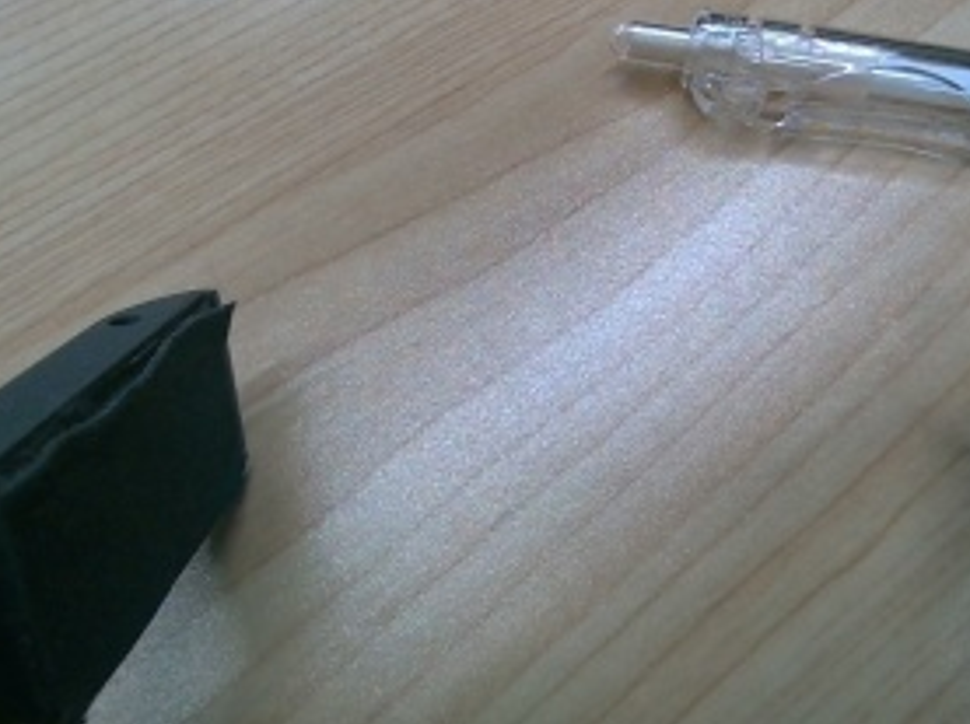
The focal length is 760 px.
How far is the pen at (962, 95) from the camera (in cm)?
10.9
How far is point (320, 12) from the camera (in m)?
0.125
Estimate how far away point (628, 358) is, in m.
0.103
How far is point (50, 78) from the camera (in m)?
0.119
